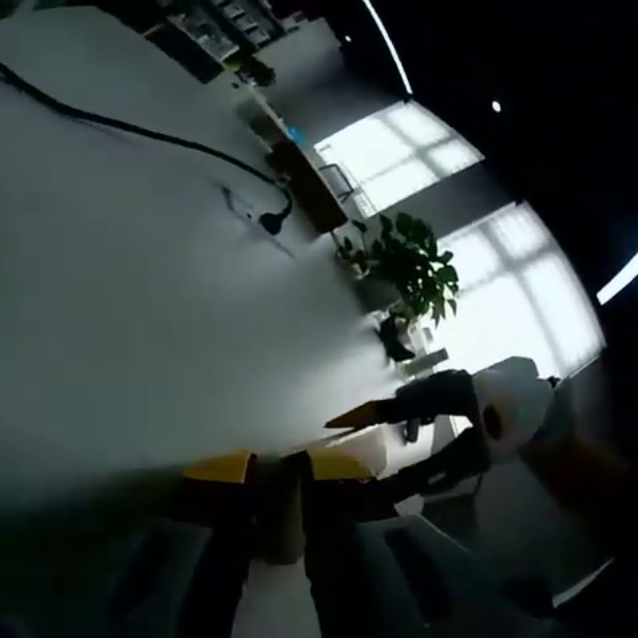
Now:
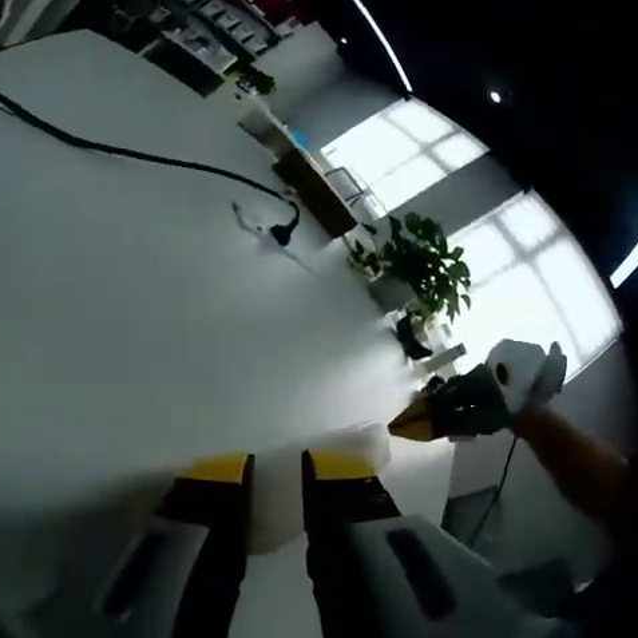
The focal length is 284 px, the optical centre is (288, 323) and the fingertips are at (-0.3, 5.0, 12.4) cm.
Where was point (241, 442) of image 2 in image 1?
[233, 439]
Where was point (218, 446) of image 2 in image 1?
[211, 443]
